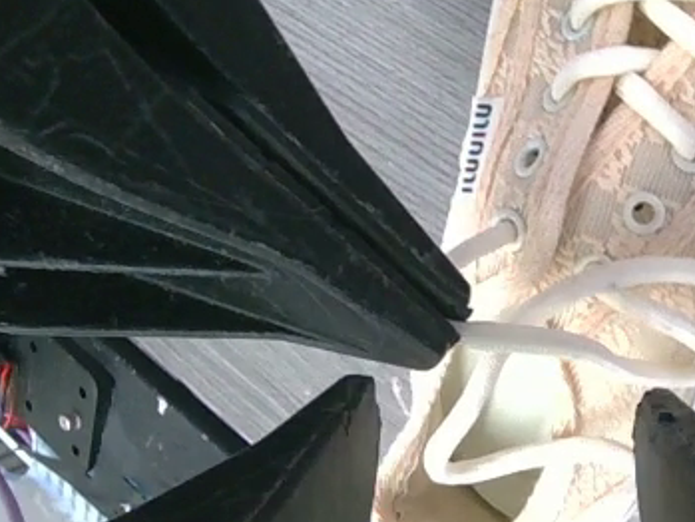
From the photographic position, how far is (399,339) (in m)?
0.14

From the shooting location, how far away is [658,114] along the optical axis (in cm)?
16.5

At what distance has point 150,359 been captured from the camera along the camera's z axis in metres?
0.44

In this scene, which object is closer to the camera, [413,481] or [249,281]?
[249,281]

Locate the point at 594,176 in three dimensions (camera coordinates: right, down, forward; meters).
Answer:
(0.051, -0.018, 0.174)

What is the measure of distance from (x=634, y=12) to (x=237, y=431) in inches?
10.89

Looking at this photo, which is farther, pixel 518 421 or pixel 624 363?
pixel 518 421

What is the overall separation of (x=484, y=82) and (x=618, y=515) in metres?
0.11

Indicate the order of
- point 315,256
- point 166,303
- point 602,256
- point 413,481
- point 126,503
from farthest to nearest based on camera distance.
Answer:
point 126,503
point 413,481
point 602,256
point 166,303
point 315,256

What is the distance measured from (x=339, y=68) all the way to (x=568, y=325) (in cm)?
15.2

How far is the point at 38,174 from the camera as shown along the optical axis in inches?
5.16

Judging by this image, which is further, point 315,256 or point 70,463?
point 70,463

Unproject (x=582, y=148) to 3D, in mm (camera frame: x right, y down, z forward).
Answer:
(49, -24, 175)

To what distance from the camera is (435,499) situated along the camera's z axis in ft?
0.71

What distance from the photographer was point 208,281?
0.15 m

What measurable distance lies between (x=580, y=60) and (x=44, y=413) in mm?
391

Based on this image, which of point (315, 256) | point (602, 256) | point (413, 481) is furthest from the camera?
point (413, 481)

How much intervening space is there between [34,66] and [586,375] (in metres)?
0.13

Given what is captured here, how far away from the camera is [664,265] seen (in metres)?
0.17

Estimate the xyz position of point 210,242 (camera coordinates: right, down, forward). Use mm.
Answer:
(-18, -2, 128)

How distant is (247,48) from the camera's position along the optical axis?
0.391 ft

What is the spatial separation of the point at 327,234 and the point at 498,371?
7.9 centimetres

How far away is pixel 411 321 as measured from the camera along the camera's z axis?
0.14 metres
